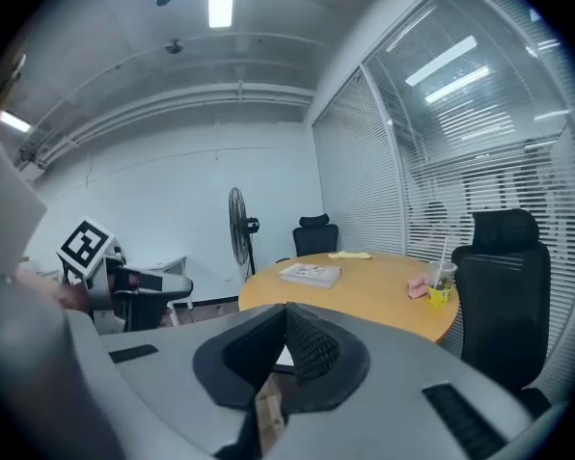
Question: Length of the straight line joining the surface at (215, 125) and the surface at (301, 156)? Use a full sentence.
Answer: The estimated distance from the surface at (301, 156) to the surface at (215, 125) is 1386 millimeters.

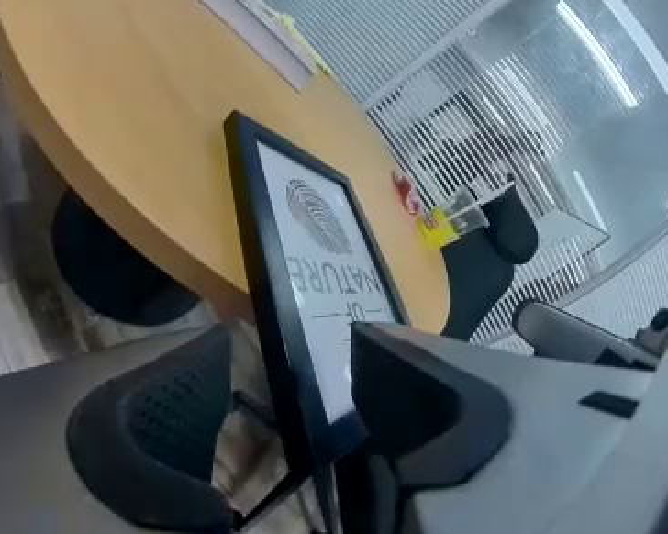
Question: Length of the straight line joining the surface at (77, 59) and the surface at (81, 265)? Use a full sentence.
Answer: The estimated distance from the surface at (81, 265) to the surface at (77, 59) is 670 millimeters.

